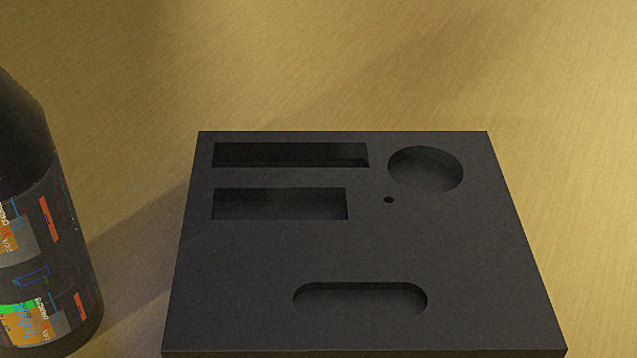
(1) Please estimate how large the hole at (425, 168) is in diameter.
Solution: about 0.04 m
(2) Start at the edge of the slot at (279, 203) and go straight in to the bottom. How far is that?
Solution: about 0.01 m
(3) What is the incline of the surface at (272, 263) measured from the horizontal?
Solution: about 0 deg
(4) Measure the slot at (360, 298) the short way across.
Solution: about 0.02 m
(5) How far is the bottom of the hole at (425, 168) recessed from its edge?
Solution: about 0.01 m
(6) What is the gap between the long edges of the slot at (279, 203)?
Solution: about 0.03 m
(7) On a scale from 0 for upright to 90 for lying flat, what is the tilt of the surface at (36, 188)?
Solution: about 1 deg
